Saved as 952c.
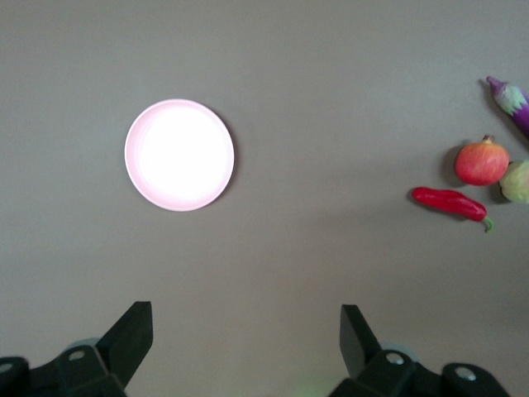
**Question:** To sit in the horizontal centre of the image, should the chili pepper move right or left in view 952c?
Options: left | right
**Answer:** left

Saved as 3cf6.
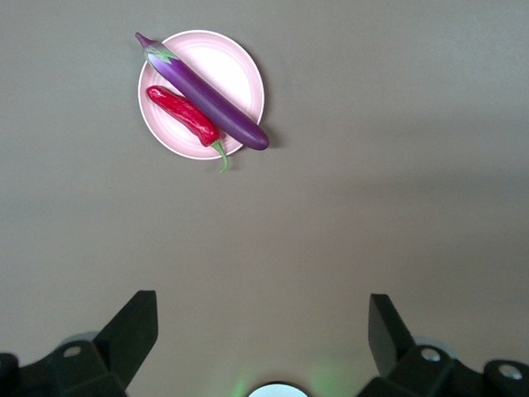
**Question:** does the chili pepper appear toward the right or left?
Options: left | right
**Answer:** left

